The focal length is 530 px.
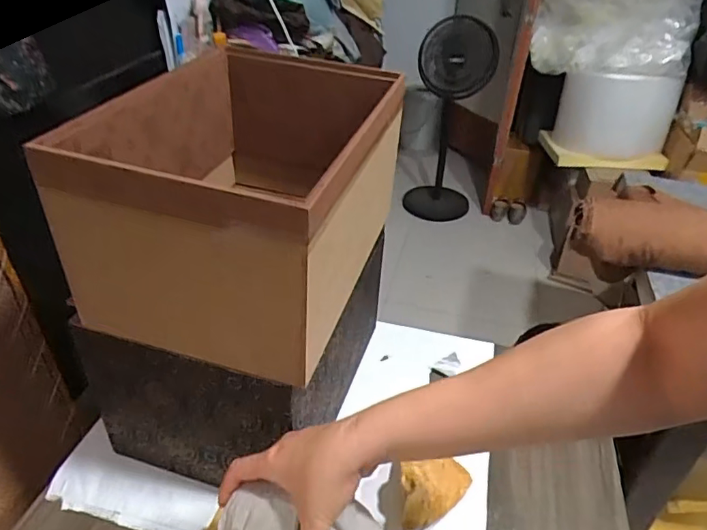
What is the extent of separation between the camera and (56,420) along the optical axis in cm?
81.4

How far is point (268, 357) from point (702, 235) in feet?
3.154

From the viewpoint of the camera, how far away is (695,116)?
2407 mm

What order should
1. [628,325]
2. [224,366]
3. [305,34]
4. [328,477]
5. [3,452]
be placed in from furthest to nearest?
1. [305,34]
2. [3,452]
3. [224,366]
4. [328,477]
5. [628,325]

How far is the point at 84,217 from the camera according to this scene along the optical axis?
0.458 m

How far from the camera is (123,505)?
63.5 centimetres

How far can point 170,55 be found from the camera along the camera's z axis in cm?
109.4

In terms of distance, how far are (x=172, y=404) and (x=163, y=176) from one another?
0.294 meters

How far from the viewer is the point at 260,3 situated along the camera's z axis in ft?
4.223

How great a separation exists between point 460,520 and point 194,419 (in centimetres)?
32.8

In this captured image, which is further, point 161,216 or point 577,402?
point 161,216

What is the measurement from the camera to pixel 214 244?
42.9cm

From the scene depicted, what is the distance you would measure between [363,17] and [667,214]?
1042 millimetres

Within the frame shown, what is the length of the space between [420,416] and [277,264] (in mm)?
159

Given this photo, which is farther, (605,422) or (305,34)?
(305,34)

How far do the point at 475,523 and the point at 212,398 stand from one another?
33.5 centimetres

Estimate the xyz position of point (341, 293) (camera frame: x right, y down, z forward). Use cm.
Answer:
(-1.3, 3.2, 59.4)

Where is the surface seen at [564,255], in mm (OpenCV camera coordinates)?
(1021, -48, 2548)

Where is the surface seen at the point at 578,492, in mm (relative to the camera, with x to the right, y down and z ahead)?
(289, 292, 676)

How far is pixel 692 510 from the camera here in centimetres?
124.5

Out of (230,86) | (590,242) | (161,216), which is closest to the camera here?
(161,216)

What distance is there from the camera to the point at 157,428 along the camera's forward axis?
2.045ft
